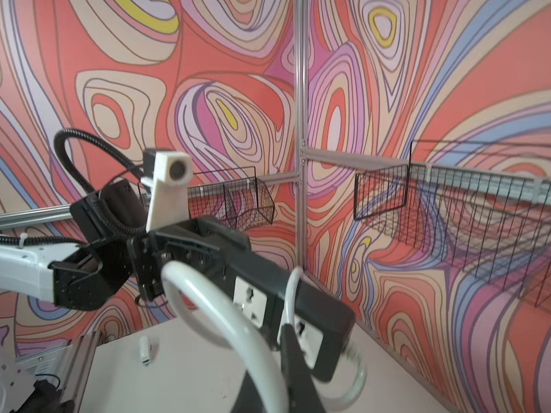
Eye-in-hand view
Q1. Is it more than 1 m from the camera to point (42, 119)?
A1. No

Q2. For this image, determine the depth of point (1, 169). Answer in a sentence.
A2. From the viewpoint of this photo, point (1, 169) is 0.531 m away.

Q3. What's the range from the camera to point (137, 367)? Answer in a sentence.
A3. Point (137, 367) is at a depth of 0.588 m.

Q4. How far does the camera sit from point (306, 297)? Answer in a sentence.
A4. From the viewpoint of this photo, point (306, 297) is 0.186 m away.

Q5. Point (456, 47) — depth? Answer in a sentence.
A5. The camera is separated from point (456, 47) by 0.427 m.

Q6. Estimate the true distance between point (42, 119) and point (306, 297). Answer in a sentence.
A6. The Euclidean distance from point (42, 119) to point (306, 297) measures 0.721 m.

Q7. So how far away from us is point (101, 30) in this picture? Answer in a sentence.
A7. The depth of point (101, 30) is 0.548 m.

Q8. Point (128, 91) — depth? Answer in a sentence.
A8. From where the picture was taken, point (128, 91) is about 0.598 m away.

